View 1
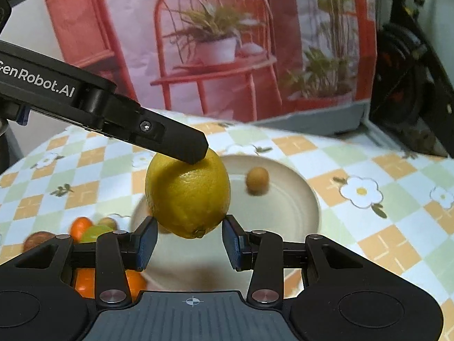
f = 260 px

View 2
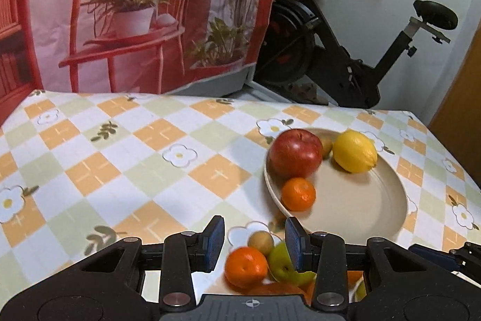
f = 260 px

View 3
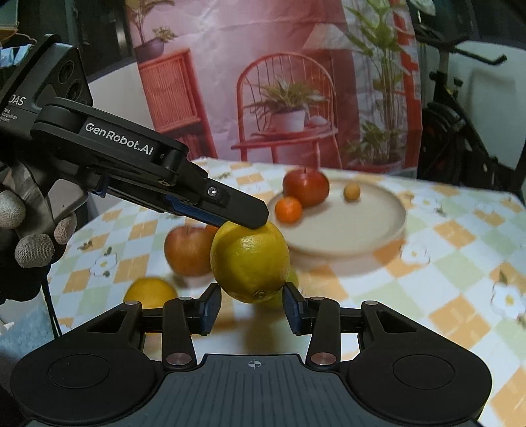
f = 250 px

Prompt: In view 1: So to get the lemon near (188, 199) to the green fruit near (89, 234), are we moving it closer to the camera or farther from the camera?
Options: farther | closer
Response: farther

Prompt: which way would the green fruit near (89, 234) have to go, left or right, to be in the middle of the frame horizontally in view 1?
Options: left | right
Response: right

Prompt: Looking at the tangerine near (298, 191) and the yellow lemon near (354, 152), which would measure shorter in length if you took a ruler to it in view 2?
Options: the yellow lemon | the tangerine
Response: the tangerine

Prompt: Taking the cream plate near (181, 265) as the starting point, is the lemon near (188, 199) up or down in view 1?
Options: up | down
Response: up

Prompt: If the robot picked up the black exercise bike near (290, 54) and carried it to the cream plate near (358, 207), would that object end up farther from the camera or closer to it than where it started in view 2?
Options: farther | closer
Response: closer

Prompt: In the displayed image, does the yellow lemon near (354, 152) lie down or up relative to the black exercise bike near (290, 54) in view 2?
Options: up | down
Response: down

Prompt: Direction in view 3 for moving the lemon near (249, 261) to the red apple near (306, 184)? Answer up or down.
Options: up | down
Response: up

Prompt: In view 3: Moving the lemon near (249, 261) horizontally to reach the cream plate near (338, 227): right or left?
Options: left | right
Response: right

